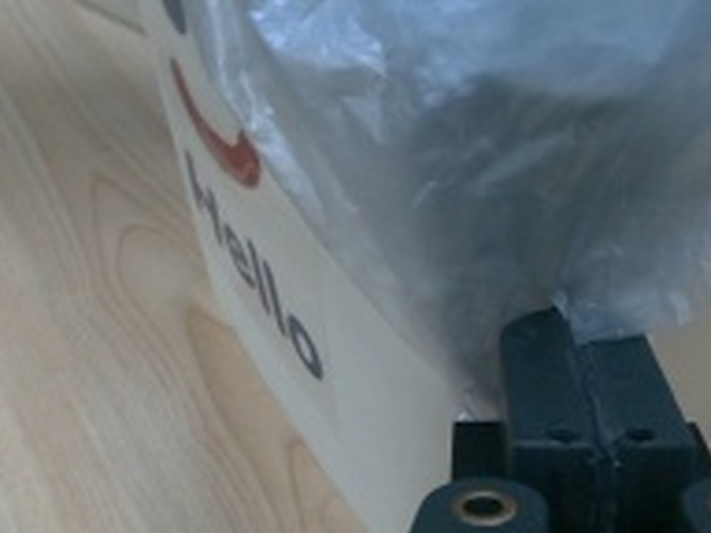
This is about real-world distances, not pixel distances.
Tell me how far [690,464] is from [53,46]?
33.0 centimetres

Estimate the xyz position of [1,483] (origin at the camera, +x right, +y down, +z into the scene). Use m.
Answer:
(-0.086, 0.054, 0.213)

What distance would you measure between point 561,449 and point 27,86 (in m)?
0.30

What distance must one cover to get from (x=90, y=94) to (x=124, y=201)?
0.210ft

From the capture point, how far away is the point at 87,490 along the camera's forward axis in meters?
0.21

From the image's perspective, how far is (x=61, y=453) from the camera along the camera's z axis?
21.9 cm

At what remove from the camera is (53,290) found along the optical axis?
0.26 m

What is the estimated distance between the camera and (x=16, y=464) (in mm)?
217

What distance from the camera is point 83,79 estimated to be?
334 millimetres

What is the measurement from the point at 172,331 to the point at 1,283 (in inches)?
2.14

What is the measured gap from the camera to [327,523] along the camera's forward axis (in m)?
0.20

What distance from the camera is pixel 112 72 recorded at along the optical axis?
338 millimetres

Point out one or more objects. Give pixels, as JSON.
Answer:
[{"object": "bag", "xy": [583, 297]}, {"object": "bin wall", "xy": [272, 327]}]

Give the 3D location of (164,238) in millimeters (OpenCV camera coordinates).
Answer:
(-59, -8, 273)

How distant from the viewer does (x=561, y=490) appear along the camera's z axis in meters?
0.08
